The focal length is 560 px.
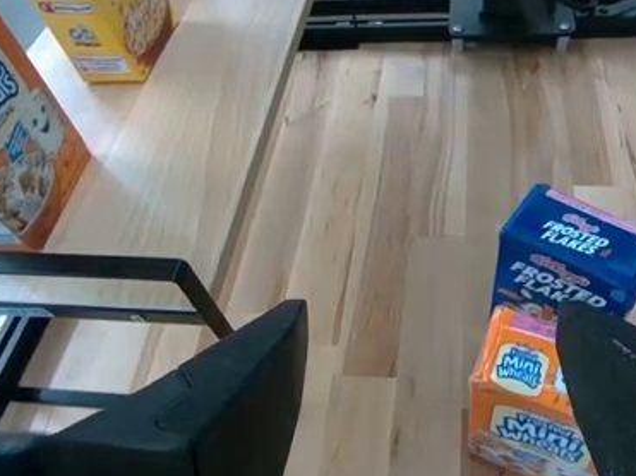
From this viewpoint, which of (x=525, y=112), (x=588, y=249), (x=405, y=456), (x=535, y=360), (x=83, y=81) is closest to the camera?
(x=535, y=360)

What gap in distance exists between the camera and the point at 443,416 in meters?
0.354

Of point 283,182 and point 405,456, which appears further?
point 283,182

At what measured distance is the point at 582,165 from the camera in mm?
450

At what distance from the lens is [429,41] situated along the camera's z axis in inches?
23.15

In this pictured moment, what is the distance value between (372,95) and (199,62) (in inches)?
8.66

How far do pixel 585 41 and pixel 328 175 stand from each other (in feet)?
1.012

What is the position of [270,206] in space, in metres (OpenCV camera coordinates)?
(-0.040, -0.028, 0.491)

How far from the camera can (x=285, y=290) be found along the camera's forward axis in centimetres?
43.7

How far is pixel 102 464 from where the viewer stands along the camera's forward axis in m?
0.046

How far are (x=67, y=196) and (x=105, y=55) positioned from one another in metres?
0.098

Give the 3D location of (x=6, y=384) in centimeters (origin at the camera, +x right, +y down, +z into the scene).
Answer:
(-21.7, 10.3, 42.1)

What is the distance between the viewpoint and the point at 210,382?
73mm

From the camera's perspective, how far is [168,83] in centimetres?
37.2

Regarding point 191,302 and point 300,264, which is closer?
point 191,302

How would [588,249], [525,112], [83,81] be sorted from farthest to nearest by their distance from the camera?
1. [525,112]
2. [83,81]
3. [588,249]

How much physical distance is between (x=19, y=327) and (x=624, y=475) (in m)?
0.452

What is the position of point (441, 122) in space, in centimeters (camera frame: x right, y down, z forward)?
(11.7, -10.9, 51.2)

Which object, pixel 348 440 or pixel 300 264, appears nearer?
pixel 348 440

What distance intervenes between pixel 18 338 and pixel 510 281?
35.6cm

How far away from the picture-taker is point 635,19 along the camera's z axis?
52.0cm

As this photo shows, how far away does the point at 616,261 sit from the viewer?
0.255 metres

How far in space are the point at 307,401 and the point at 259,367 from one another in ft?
1.036
